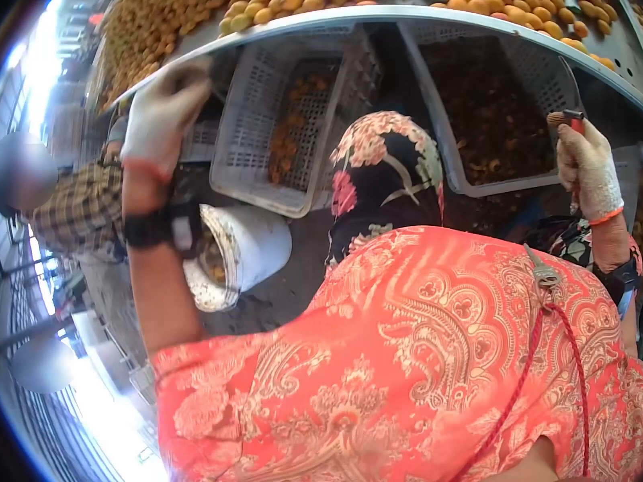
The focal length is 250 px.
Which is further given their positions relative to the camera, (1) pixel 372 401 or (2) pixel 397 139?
(2) pixel 397 139

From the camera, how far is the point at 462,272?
14.9 cm

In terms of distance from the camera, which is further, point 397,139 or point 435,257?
point 397,139

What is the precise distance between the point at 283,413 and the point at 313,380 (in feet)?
0.10

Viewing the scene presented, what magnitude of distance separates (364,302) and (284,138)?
780 millimetres

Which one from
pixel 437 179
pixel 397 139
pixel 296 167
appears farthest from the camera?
pixel 296 167

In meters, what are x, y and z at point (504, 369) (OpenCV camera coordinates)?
(0.111, 0.082, 0.106)

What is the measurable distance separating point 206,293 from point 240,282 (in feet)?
0.71

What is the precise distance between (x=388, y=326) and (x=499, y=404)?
90mm

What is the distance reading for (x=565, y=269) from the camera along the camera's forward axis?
13.4 cm

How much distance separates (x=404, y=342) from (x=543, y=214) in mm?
703

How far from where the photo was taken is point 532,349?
0.330 ft

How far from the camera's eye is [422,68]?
0.37 metres

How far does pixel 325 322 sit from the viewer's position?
0.554ft

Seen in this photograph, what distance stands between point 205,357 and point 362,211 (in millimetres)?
239

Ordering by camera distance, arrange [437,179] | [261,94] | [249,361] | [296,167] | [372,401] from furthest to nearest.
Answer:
[296,167] → [261,94] → [437,179] → [249,361] → [372,401]

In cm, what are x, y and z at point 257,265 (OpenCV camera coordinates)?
(-19.4, 7.4, 72.4)

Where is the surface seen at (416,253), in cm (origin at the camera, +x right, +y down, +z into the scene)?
(7.3, 1.0, 18.0)

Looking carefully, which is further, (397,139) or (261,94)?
(261,94)

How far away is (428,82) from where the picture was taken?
37.3 centimetres

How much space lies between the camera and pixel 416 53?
0.37 metres

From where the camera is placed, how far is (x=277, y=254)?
2.742ft

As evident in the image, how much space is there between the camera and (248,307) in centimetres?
113.5
